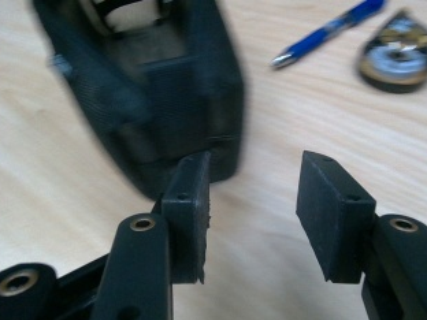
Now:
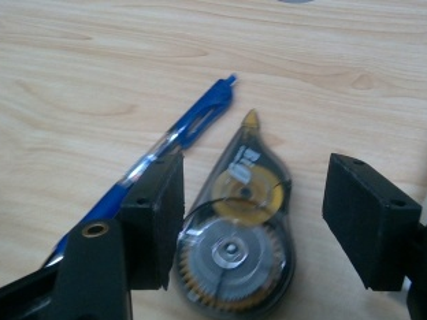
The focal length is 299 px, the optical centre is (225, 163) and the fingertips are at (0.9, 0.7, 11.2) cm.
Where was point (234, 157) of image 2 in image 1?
[391, 23]
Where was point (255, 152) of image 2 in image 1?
[408, 21]
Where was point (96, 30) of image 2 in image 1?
out of view
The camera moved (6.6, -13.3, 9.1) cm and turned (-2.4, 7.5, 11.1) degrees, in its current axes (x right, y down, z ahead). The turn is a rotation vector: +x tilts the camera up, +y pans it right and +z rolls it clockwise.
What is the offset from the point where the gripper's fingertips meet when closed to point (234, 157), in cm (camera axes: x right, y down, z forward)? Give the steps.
Same point in image 1: (391, 23)
Lens distortion: small
Without the rotation = (391, 23) rotated by (2.4, -7.5, -11.1) degrees = (317, -9)
Disparity in y = -9 − 157 = -166 px
Pixels from centre = -9 − 163 = -172 px
Depth = (focal length × move down − pixels from centre × move ahead) / disparity = (299 × (-13.3) − (-172) × 9.1) / (-166) = (-3976.7 − (-1565.2)) / (-166) = -2411.5 / (-166) = 14.5 cm
Right of the camera = (x − centre x) × depth / focal length = (234 − 225) × 14.5 / 299 = 0.4 cm
Down from the camera = (y − centre y) × depth / focal length = (157 − 163) × 14.5 / 299 = -0.3 cm
Offset = (right, down, depth) − fingertips = (0.4, -0.3, 14.5) − (0.9, 0.7, 11.2) = (-0.5, -1.0, 3.3) cm
If I closed now, would that point be between the fingertips? no
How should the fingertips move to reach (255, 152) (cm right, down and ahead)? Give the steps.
Same point in image 1: (408, 21)
Lens distortion: small
Without the rotation = (408, 21) rotated by (2.4, -7.5, -11.1) degrees = (332, -13)
Disparity in y = -13 − 152 = -165 px
Pixels from centre = -13 − 163 = -176 px
Depth = (focal length × move down − pixels from centre × move ahead) / disparity = (299 × (-13.3) − (-176) × 9.1) / (-165) = (-3976.7 − (-1601.6)) / (-165) = -2375.1 / (-165) = 14.4 cm
Right of the camera = (x − centre x) × depth / focal length = (255 − 225) × 14.4 / 299 = 1.4 cm
Down from the camera = (y − centre y) × depth / focal length = (152 − 163) × 14.4 / 299 = -0.5 cm
Offset = (right, down, depth) − fingertips = (1.4, -0.5, 14.4) − (0.9, 0.7, 11.2) = (0.5, -1.2, 3.2) cm
If I closed now, would that point be between the fingertips? no
